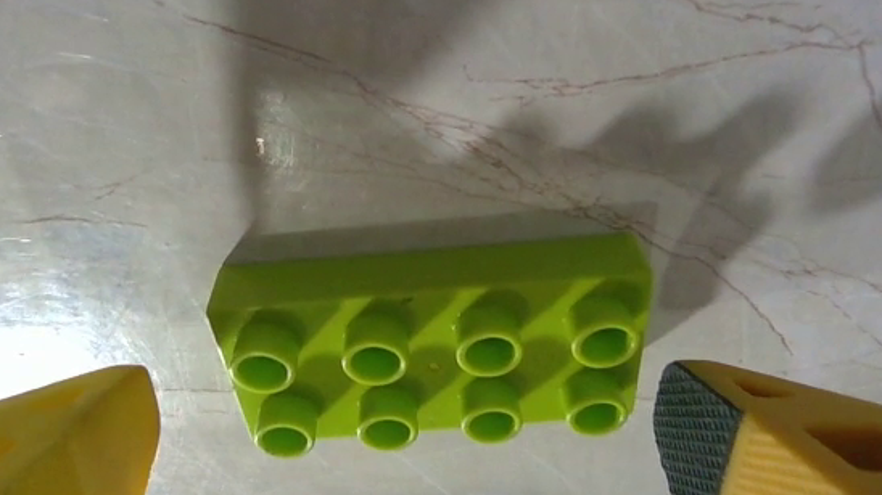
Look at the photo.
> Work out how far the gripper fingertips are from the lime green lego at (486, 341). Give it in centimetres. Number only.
1.4
